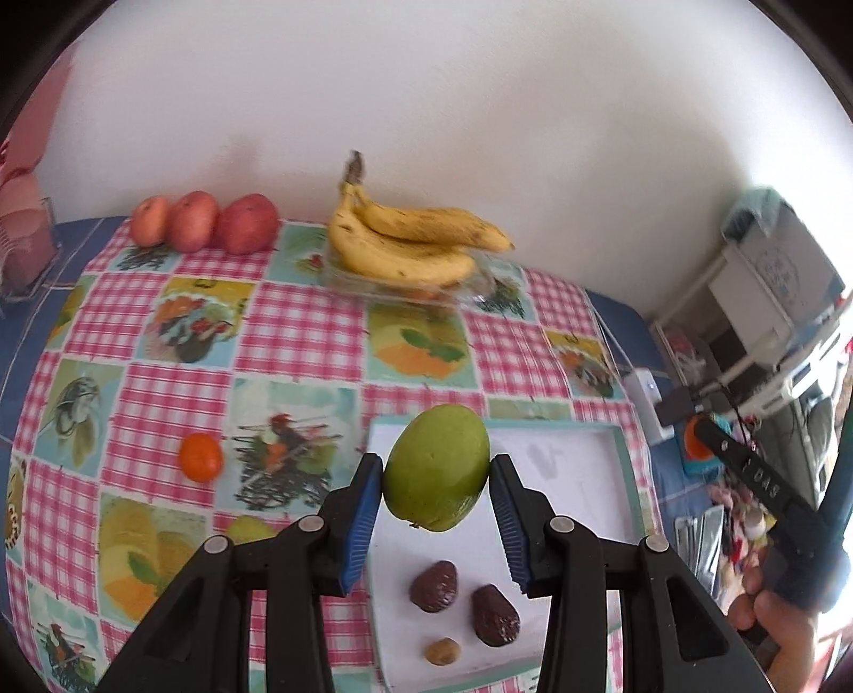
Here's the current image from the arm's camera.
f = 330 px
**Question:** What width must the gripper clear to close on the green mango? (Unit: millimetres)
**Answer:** That'd be about 36 millimetres.

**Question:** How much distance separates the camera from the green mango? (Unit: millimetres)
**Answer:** 106 millimetres.

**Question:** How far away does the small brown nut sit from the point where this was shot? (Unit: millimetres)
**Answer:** It's roughly 179 millimetres from the lens.

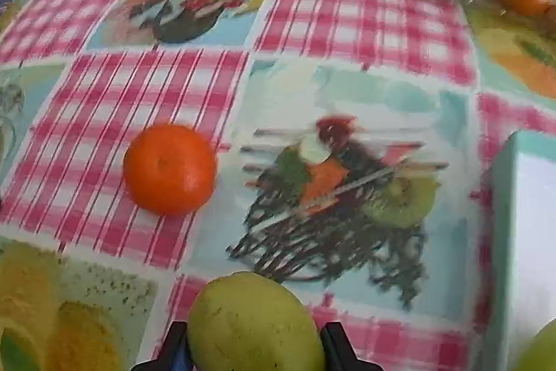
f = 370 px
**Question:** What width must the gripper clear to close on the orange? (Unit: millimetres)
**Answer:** That'd be about 38 millimetres.

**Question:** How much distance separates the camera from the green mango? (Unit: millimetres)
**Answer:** 96 millimetres.

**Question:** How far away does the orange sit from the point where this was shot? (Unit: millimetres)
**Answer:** It's roughly 135 millimetres from the lens.

